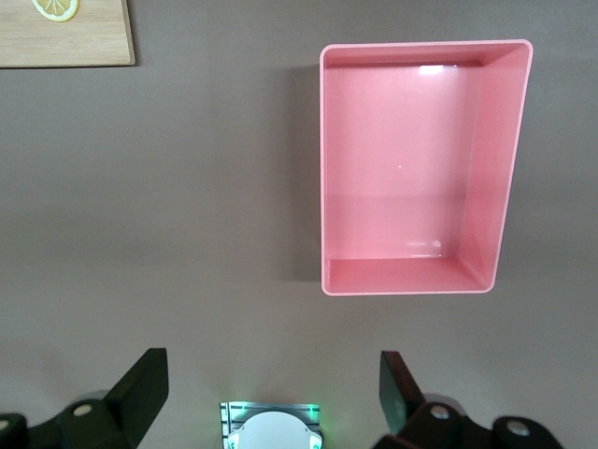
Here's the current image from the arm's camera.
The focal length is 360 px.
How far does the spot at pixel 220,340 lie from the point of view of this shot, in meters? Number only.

0.656

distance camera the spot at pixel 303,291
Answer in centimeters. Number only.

62.0

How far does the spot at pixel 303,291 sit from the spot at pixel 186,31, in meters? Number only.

0.431

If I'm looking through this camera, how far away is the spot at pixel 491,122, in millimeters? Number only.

484

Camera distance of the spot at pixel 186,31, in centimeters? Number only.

49.1

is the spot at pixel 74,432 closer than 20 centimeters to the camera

Yes

